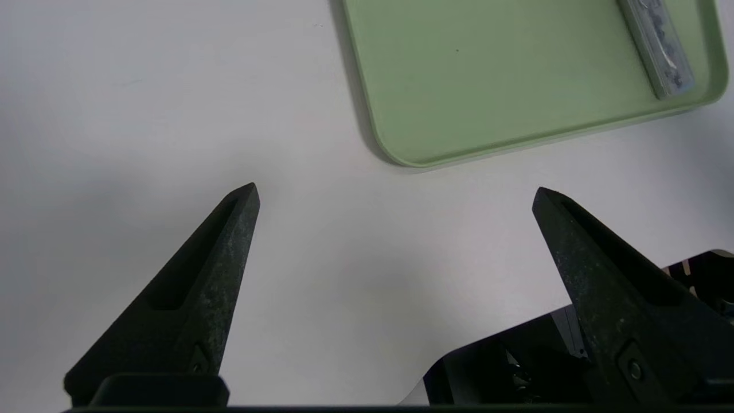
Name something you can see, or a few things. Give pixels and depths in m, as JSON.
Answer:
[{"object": "tray", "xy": [487, 104], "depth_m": 0.298}]

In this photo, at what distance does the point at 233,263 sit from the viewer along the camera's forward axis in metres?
0.097

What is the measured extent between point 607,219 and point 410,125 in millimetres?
204

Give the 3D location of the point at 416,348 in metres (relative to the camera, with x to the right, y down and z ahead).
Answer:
(0.037, 0.104, 0.274)

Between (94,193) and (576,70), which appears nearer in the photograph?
(94,193)

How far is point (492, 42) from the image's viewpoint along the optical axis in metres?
0.303

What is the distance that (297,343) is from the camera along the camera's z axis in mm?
251

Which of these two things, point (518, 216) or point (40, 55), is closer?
point (40, 55)

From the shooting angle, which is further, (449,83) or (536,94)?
(536,94)

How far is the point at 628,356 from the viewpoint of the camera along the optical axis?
0.077 meters

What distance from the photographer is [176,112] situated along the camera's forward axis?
0.237 meters

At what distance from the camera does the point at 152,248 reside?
0.753 ft

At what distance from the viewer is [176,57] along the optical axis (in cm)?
23.8

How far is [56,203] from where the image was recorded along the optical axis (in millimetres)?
217

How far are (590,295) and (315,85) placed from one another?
0.224 metres

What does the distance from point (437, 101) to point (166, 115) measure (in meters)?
0.192

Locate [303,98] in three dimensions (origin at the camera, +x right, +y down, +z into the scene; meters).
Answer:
(-0.044, -0.077, 0.260)

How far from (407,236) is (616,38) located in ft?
0.906
